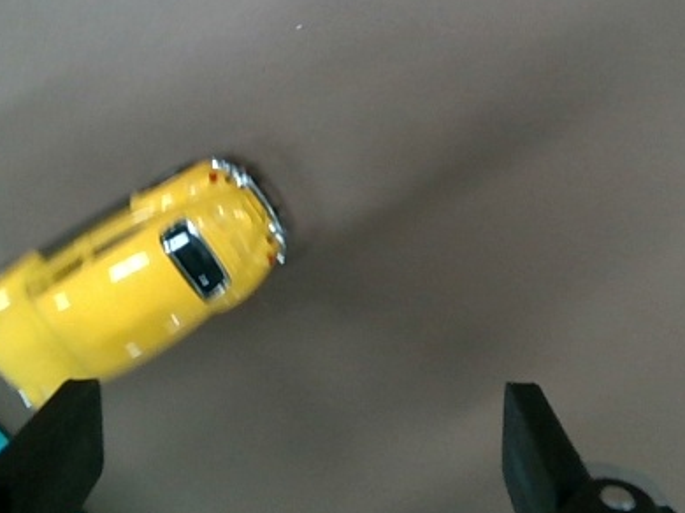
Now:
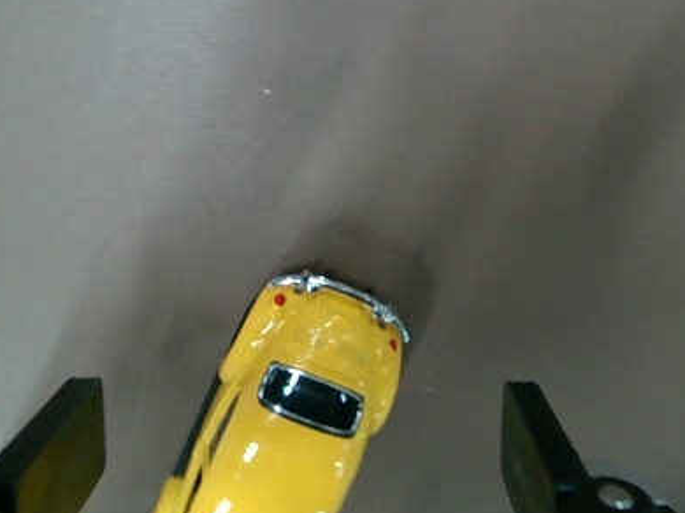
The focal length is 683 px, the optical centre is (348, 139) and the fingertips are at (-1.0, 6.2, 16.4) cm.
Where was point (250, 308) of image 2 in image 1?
[184, 169]
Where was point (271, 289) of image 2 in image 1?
[211, 166]
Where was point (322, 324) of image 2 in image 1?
[232, 213]
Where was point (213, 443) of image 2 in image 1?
[100, 247]
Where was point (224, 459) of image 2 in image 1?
[105, 264]
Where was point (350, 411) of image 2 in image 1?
[214, 282]
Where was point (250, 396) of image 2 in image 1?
[153, 229]
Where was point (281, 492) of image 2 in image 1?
[123, 316]
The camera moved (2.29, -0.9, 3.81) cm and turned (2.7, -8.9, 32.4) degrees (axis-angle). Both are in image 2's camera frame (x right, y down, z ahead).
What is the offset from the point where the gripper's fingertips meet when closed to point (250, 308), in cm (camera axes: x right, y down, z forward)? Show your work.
Match in image 1: (184, 169)
Lens distortion: small
Corrected for the turn = (184, 169) rotated by (-2.7, 8.9, -32.4) degrees = (336, 252)
Parallax in x = 336 − 250 = 86 px
Pixels from centre = 336 − 348 = -12 px
Depth = (focal length × move right − pixels from centre × move ahead) ÷ parallax = (683 × 2.29 − (-12) × 3.81) ÷ 86 = (1564.07 − (-45.72)) ÷ 86 = 1609.79 ÷ 86 = 18.7 cm
Right of the camera = (x − centre x) × depth ÷ focal length = (250 − 348) × 18.7 ÷ 683 = -2.7 cm
Down from the camera = (y − centre y) × depth ÷ focal length = (308 − 139) × 18.7 ÷ 683 = 4.6 cm
From the fingertips = (right, down, depth) − fingertips = (-2.7, 4.6, 18.7) − (-1.0, 6.2, 16.4) = (-1.7, -1.6, 2.3) cm
Between the fingers? no
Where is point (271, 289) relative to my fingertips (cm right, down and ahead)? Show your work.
Match in image 1: (211, 166)
Lens distortion: small
Corrected for the turn = (211, 166) rotated by (-2.7, 8.9, -32.4) degrees = (357, 236)
Parallax in x = 357 − 271 = 86 px
Pixels from centre = 357 − 348 = 9 px
Depth = (focal length × move right − pixels from centre × move ahead) ÷ parallax = (683 × 2.29 − 9 × 3.81) ÷ 86 = (1564.07 − 34.29) ÷ 86 = 1529.78 ÷ 86 = 17.8 cm
Right of the camera = (x − centre x) × depth ÷ focal length = (271 − 348) × 17.8 ÷ 683 = -2.0 cm
Down from the camera = (y − centre y) × depth ÷ focal length = (289 − 139) × 17.8 ÷ 683 = 3.9 cm
From the fingertips = (right, down, depth) − fingertips = (-2.0, 3.9, 17.8) − (-1.0, 6.2, 16.4) = (-1.0, -2.3, 1.4) cm
Between the fingers? no
